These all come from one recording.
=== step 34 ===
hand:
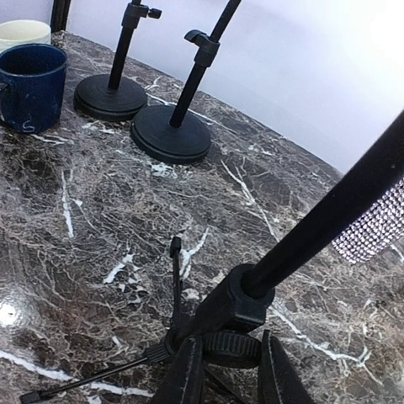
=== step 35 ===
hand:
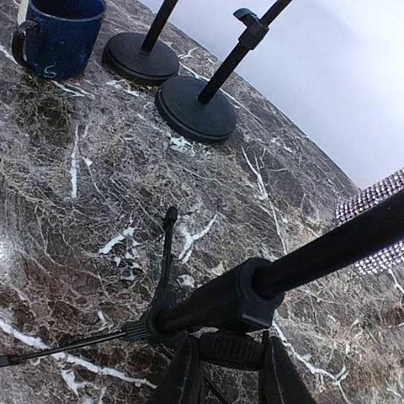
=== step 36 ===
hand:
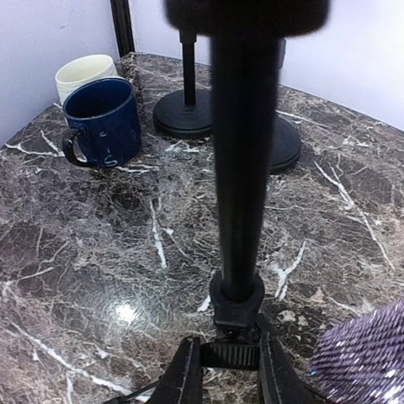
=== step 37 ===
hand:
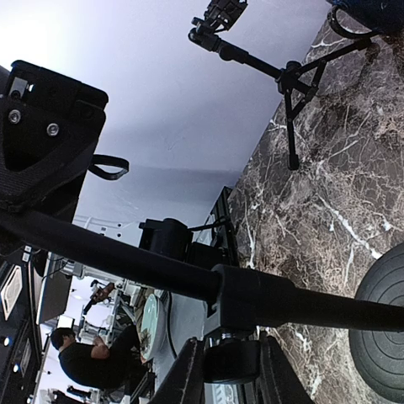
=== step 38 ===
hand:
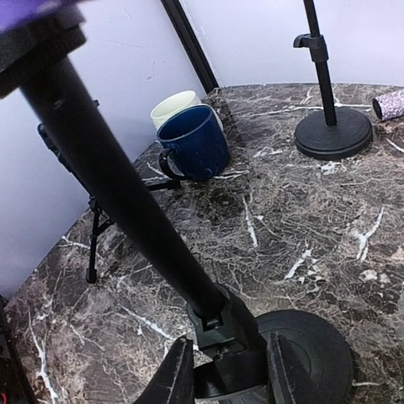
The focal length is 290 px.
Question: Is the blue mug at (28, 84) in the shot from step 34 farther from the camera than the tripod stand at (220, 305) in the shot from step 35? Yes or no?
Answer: yes

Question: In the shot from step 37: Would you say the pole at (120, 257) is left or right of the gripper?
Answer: left

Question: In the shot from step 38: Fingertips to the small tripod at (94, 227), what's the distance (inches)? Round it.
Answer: approximately 14 inches

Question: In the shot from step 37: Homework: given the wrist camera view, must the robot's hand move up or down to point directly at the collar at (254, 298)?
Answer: up

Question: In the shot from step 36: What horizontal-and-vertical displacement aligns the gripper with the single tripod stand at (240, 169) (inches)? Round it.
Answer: right 0 inches, up 3 inches

